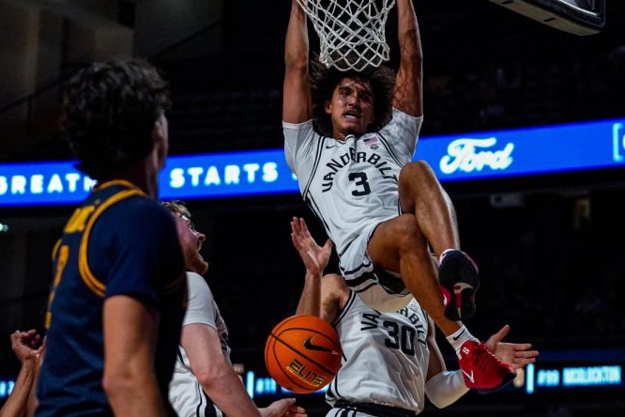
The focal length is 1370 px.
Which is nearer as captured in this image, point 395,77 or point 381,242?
point 381,242

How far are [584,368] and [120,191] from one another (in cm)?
1332

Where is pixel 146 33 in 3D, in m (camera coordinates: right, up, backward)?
(-2.91, 3.08, -24.07)

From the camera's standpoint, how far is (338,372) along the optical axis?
19.4 ft

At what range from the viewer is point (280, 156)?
17.3 metres

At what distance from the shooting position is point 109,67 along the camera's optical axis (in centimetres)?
300

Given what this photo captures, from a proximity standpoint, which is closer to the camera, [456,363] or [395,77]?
[395,77]

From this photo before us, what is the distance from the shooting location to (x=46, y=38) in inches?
913

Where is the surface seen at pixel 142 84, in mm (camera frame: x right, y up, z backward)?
(-373, 272, -2997)

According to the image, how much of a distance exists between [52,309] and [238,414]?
61.4 inches

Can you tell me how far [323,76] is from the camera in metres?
6.93

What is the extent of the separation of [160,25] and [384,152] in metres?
18.5

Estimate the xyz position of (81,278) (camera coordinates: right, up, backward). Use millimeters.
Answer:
(-489, -148, -2906)

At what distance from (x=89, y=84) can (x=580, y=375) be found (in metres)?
13.3

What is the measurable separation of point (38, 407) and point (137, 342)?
1.16 feet

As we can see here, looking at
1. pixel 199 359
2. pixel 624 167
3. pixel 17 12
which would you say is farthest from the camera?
pixel 17 12

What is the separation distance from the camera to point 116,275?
9.24ft

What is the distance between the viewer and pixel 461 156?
1655 cm

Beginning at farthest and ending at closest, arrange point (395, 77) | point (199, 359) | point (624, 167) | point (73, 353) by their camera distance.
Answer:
1. point (624, 167)
2. point (395, 77)
3. point (199, 359)
4. point (73, 353)

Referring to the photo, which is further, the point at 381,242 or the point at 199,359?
the point at 381,242

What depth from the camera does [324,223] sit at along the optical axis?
652 cm

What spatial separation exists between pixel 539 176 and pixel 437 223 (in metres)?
10.6

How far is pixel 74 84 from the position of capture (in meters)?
3.00
